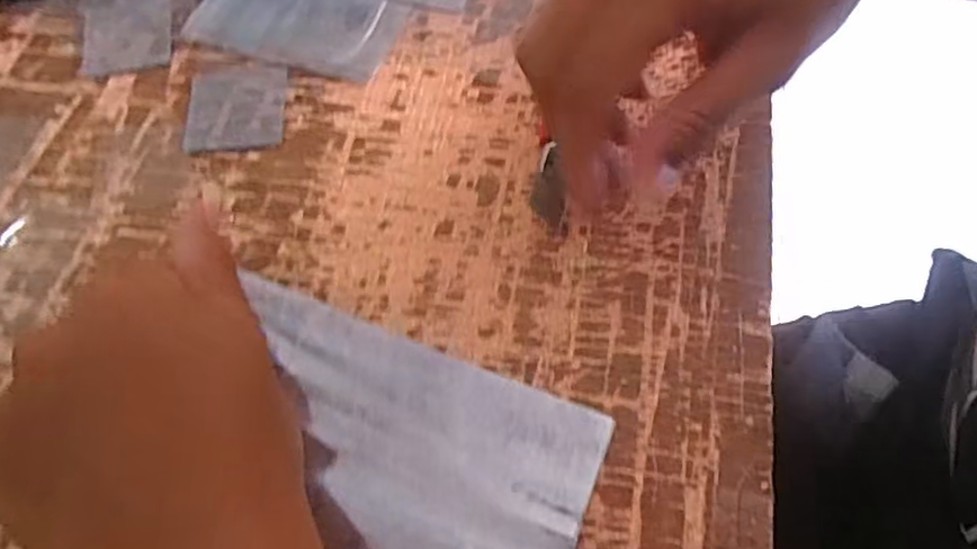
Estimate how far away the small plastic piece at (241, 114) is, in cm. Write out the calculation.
Edges: (187, 108), (285, 108)
Actual size ≈ 4.7 cm
Size in pixels = 285 - 187 = 98 px
Focal length ≈ 700 px
Depth = focal length · actual size / size in pixels = 700 · 4.7 / 98 = 33.6 cm
